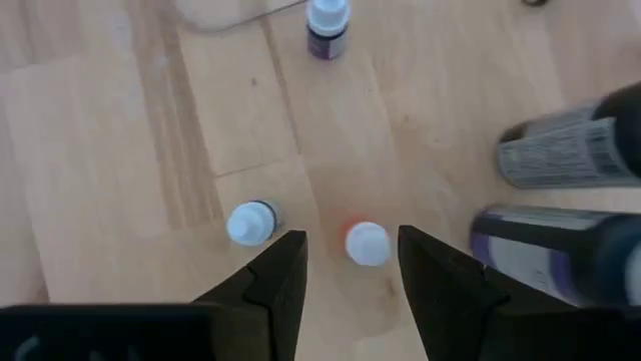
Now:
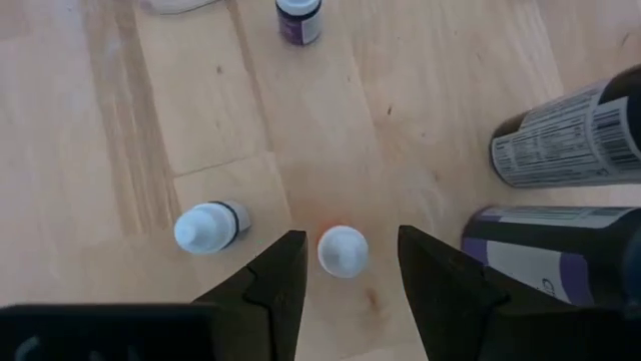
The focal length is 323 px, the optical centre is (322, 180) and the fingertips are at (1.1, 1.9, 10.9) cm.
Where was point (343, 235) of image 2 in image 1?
[367, 230]
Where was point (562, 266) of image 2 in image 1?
[551, 262]
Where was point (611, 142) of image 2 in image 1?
[601, 154]
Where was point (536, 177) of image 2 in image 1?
[537, 180]
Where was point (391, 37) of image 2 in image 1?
[407, 52]
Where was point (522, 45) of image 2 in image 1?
[527, 59]
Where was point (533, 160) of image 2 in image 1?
[534, 166]
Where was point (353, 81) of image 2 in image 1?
[373, 92]
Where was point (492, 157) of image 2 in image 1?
[498, 161]
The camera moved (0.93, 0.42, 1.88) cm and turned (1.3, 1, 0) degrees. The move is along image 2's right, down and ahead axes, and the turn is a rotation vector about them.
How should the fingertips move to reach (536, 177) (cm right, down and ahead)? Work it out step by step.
In image 1: (537, 180)
Lens distortion: small
With the camera's turn undone = (537, 180) rotated by (-1.3, -1, 0) degrees = (529, 187)
Disparity in y = 187 - 177 = 10 px
Pixels from centre = 187 - 180 = 7 px
Depth = (focal length * move down - pixels from centre * move ahead) / disparity = (323 * 0.42 - 7 * 1.88) / 10 = (135.66 - 13.16) / 10 = 122.5 / 10 = 12.2 cm
Right of the camera = (x - centre x) * depth / focal length = (536 - 322) * 12.2 / 323 = 8.1 cm
Down from the camera = (y - centre y) * depth / focal length = (177 - 180) * 12.2 / 323 = -0.1 cm
Offset = (right, down, depth) - fingertips = (8.1, -0.1, 12.2) - (1.1, 1.9, 10.9) = (7.0, -2.0, 1.3) cm
Is that point where the fingertips would close? no
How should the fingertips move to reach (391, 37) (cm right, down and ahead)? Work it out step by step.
In image 1: (407, 52)
Lens distortion: small
With the camera's turn undone = (407, 52) rotated by (-1.3, -1, 0) degrees = (400, 61)
Disparity in y = 61 - 37 = 24 px
Pixels from centre = 61 - 180 = -119 px
Depth = (focal length * move down - pixels from centre * move ahead) / disparity = (323 * 0.42 - (-119) * 1.88) / 24 = (135.66 - (-223.72)) / 24 = 359.38 / 24 = 15.0 cm
Right of the camera = (x - centre x) * depth / focal length = (391 - 322) * 15.0 / 323 = 3.2 cm
Down from the camera = (y - centre y) * depth / focal length = (37 - 180) * 15.0 / 323 = -6.6 cm
Offset = (right, down, depth) - fingertips = (3.2, -6.6, 15.0) - (1.1, 1.9, 10.9) = (2.1, -8.5, 4.1) cm
Is that point where the fingertips would close? no
